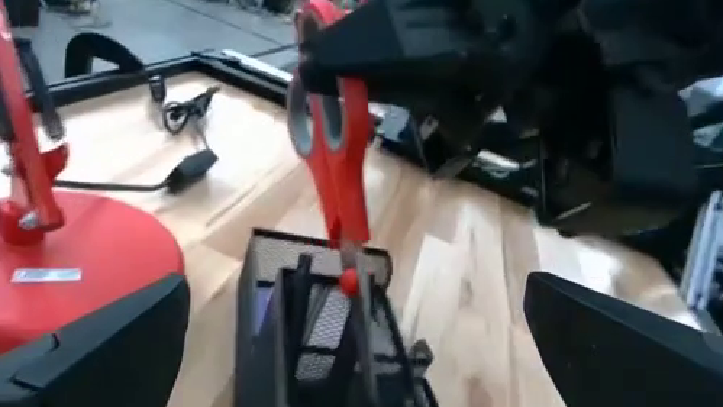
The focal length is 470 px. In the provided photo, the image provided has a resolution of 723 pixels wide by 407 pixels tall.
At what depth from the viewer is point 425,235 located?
0.516m

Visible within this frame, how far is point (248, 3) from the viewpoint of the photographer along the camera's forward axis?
5031 mm

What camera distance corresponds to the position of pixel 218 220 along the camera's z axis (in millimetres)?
408

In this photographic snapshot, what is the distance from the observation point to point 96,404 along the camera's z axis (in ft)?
0.215

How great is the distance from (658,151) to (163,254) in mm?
279

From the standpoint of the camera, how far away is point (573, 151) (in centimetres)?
19.0

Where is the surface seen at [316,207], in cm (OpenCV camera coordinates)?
(-4.8, 0.5, 48.7)

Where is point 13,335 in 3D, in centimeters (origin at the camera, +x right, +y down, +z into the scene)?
(-17.8, 6.7, 22.3)

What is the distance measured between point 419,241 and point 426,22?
0.349 meters

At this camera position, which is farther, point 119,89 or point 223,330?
point 119,89

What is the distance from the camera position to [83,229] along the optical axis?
0.298m

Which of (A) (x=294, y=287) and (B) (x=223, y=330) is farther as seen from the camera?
(B) (x=223, y=330)

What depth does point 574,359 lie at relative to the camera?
0.093m

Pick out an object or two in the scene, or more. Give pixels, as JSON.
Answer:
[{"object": "organizer", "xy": [322, 349]}]

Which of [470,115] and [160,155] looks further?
[160,155]

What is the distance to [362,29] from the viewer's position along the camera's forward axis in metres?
0.167

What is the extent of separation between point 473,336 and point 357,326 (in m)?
0.243

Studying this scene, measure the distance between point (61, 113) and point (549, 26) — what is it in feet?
1.630
